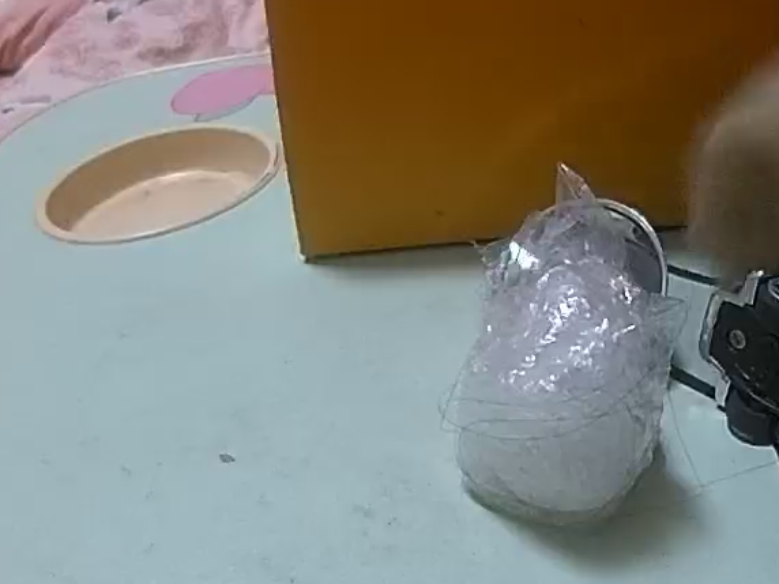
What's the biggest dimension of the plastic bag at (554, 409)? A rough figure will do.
0.05 m
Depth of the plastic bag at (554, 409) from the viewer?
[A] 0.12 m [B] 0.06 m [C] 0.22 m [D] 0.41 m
[A] 0.12 m
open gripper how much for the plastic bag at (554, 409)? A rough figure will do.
0.03 m
